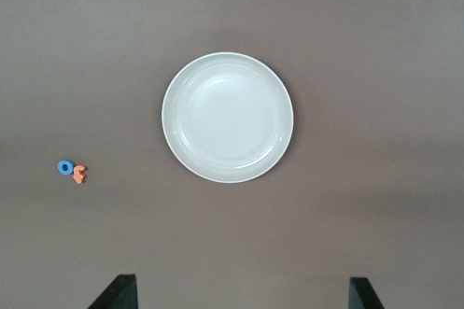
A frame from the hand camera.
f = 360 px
The left-right offset of the beige plate seen at column 228, row 117 with respect to the end effector is 2.0 in to the left.
Ignoring sideways offset, the beige plate seen at column 228, row 117 is ahead of the fingertips along the gripper's axis by 16.2 in.
In the tool frame, the up-or-down offset from the tool line to the beige plate seen at column 228, row 117 is 2.7 in up.
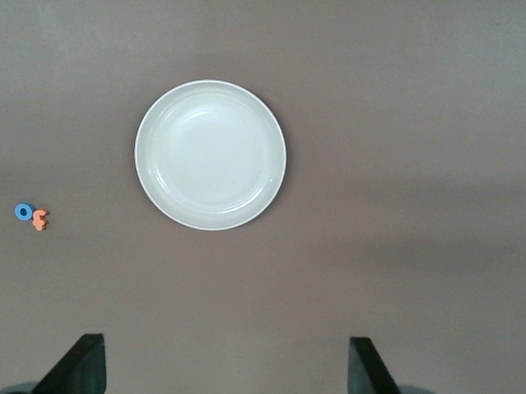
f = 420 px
The left-right offset of the beige plate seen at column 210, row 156 with respect to the end effector is 1.9 in to the left.
Ignoring sideways offset, the beige plate is ahead of the fingertips along the gripper's axis by 16.2 in.
In the tool frame, the up-or-down offset from the tool line to the beige plate is 2.6 in up.
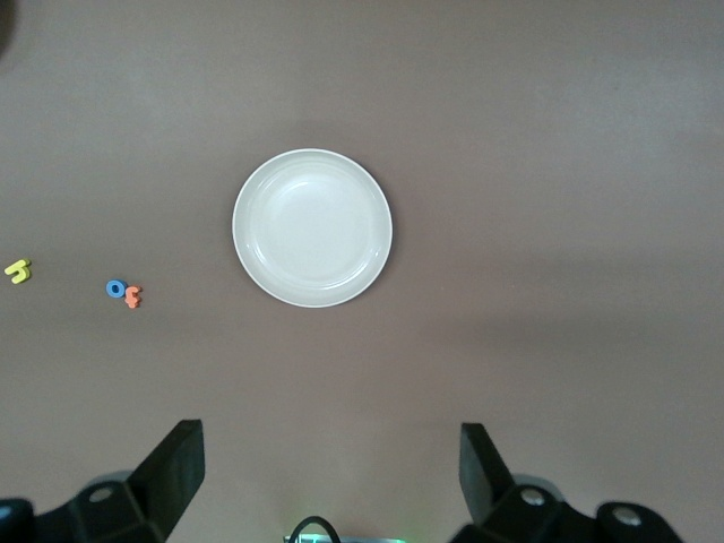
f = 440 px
The left-right offset of the beige plate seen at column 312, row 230 with respect to the end effector is 2.1 in to the left.
Ignoring sideways offset, the beige plate is ahead of the fingertips along the gripper's axis by 16.2 in.
In the tool frame, the up-or-down offset from the tool line to the beige plate is 2.7 in up.
